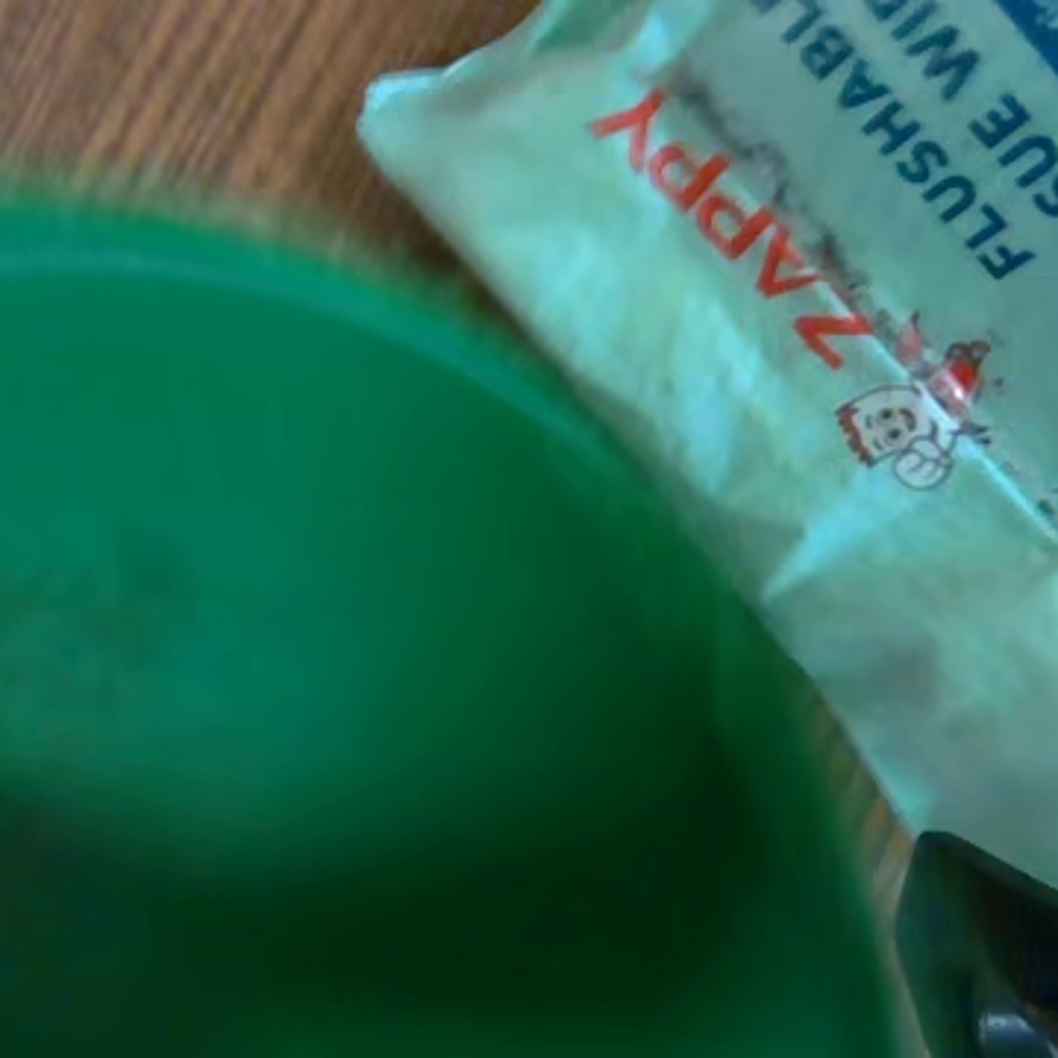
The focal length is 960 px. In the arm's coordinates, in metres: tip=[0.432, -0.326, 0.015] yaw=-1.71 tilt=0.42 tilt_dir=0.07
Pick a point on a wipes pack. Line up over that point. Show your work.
Wipes pack: pixel (824, 254)
Going straight down, the gripper lands at: (459, 797)
Gap right in the image ≈ 0.038 m
Gap up in the image ≈ 0.064 m
Image right, in the arm's axes = (cos(yaw), sin(yaw)) = (cos(-1.71), sin(-1.71)) = (-0.139, -0.990)
Image up, in the arm's axes = (-sin(yaw), cos(yaw)) = (0.990, -0.139)
Move = gap right × image right + gap up × image up = 0.038 × (-0.139, -0.990) + 0.064 × (0.990, -0.139) = (0.058, -0.047) m
New position = tip + move = (0.432, -0.326) + (0.058, -0.047) = (0.490, -0.373) m
Length of the move = √(0.058² + (-0.047)²) = 0.075 m
Lined up already (within 0.02 m)? 0.075 ≥ 0.02, so no
